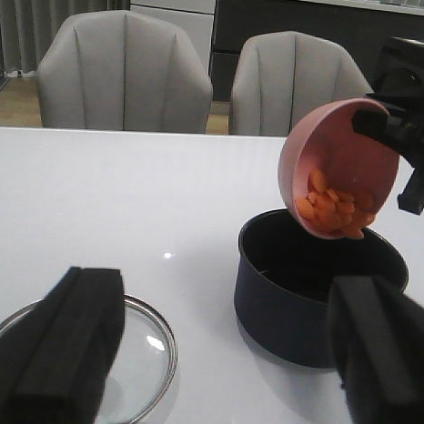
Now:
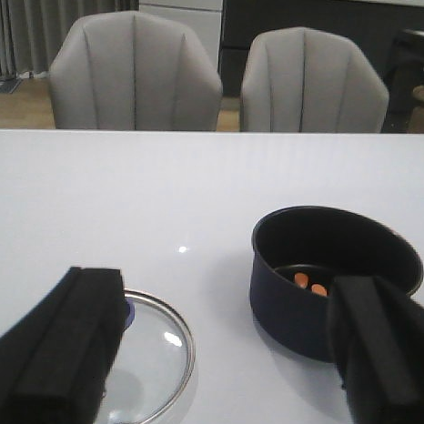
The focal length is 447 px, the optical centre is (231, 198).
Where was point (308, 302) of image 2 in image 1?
[294, 305]
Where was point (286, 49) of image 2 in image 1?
[276, 53]
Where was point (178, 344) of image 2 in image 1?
[161, 348]
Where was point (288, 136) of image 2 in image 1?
[277, 139]
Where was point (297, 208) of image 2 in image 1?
[285, 211]
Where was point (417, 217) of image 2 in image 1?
[403, 223]
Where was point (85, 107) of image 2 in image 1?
[73, 107]
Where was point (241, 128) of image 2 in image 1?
[230, 131]
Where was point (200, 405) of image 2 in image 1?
[181, 410]
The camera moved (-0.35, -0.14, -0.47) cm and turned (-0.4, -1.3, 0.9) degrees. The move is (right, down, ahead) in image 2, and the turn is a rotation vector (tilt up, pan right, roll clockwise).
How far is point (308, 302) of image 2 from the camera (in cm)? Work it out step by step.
Same point in image 1: (294, 305)
Lens distortion: small
Corrected for the turn = (294, 305) rotated by (0.4, 1.3, -0.9) degrees = (306, 301)
Disparity in x = 306 - 308 = -2 px, too small to triangulate
Depth by eye ≈ 39.6 cm
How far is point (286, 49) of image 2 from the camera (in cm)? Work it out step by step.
Same point in image 1: (276, 53)
Lens distortion: small
Corrected for the turn = (276, 53) rotated by (0.4, 1.3, -0.9) degrees = (284, 48)
Disparity in x = 284 - 286 = -2 px, too small to triangulate
Depth by eye ≈ 128.9 cm
